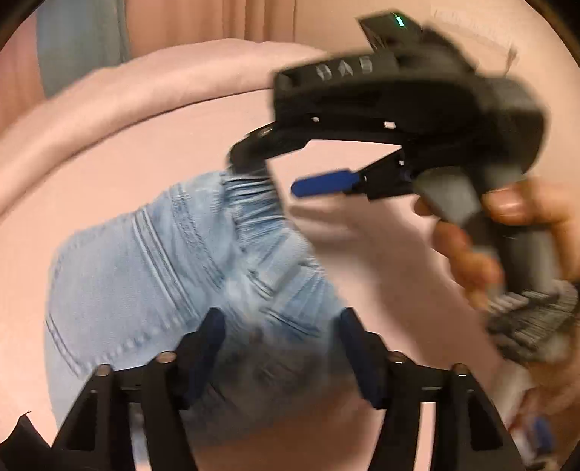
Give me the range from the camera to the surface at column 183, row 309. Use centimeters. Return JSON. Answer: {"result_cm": 11.8}
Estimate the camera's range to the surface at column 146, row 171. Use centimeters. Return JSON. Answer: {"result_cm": 24.1}
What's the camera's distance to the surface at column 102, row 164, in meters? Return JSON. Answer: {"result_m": 0.251}
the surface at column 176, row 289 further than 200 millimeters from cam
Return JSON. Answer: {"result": false}
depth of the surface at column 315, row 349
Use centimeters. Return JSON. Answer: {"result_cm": 11.3}
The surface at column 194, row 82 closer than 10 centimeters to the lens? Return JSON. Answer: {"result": false}
